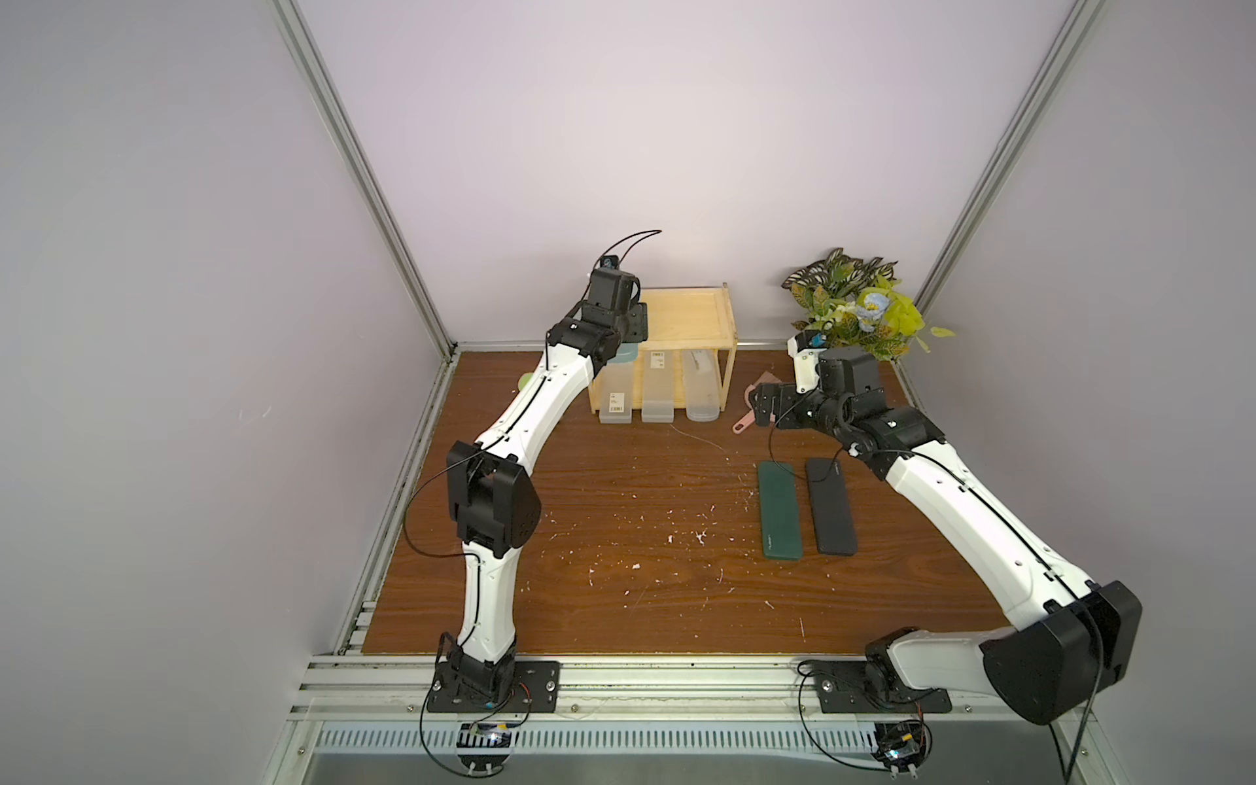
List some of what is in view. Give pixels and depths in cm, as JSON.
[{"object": "clear middle pencil case", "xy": [657, 367], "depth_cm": 113.4}, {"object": "dark green pencil case", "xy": [779, 505], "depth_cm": 94.7}, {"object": "clear rounded pencil case", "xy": [700, 368], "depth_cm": 114.6}]
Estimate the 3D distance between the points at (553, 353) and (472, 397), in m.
0.595
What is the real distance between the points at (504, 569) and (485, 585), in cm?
3.2
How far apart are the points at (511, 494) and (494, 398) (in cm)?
66.3
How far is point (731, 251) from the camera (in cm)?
103.3
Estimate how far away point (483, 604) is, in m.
0.603
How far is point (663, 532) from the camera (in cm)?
91.6
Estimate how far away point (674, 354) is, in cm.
118.8
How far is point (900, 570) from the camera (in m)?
0.870
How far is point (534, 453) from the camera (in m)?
0.561
